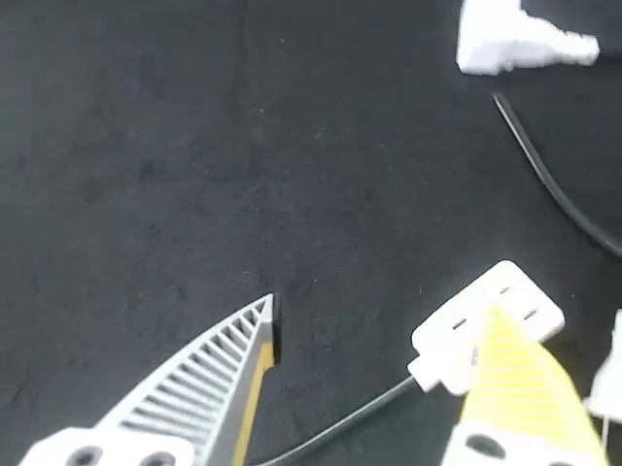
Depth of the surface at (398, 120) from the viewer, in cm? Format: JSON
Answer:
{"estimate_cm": 21.3}
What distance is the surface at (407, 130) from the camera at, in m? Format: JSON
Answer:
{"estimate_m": 0.210}
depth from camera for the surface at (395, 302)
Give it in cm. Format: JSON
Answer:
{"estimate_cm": 18.7}
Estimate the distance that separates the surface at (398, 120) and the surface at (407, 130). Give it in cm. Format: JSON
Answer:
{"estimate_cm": 0.7}
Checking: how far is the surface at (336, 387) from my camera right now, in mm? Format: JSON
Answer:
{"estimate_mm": 183}
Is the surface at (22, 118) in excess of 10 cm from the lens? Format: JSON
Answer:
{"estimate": true}
